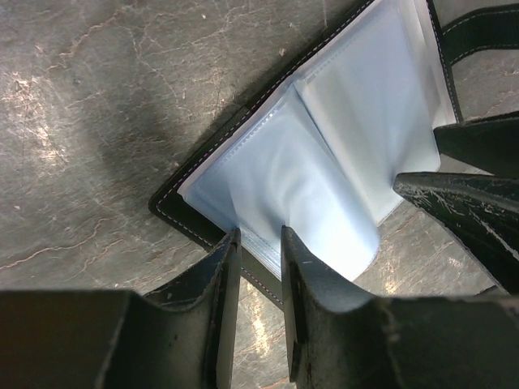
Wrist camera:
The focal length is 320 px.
[request] How far to go forward till I'm level with the black strap at pixel (x=491, y=27)? Tell me briefly.
[reply] 8.0 cm from the fingertips.
[request] Am I to the right of the black strap at pixel (x=491, y=27), meaning I should slide left? Yes or no?
[reply] No.
